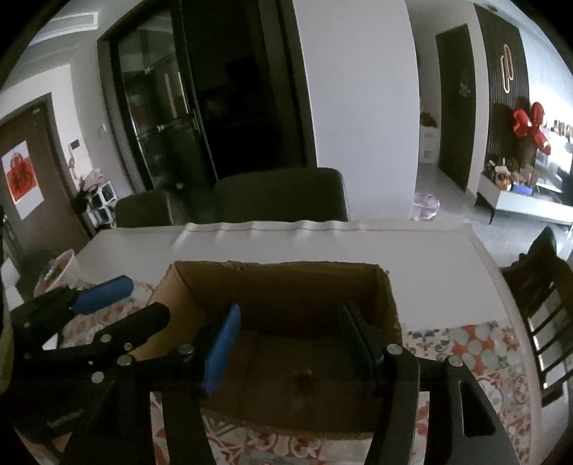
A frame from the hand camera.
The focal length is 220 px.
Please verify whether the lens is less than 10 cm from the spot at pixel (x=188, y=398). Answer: Yes
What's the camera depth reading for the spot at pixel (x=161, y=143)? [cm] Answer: Roughly 136.8 cm
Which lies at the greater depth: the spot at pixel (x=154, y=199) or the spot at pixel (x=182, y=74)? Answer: The spot at pixel (x=182, y=74)
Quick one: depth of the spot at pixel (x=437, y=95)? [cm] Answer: Roughly 204.5 cm
